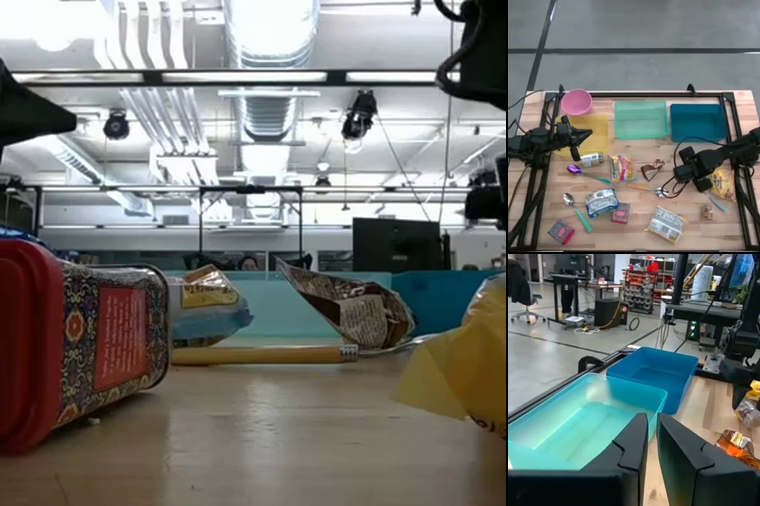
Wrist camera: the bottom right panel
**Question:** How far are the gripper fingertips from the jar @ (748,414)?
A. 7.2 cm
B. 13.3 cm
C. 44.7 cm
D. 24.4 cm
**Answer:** C.

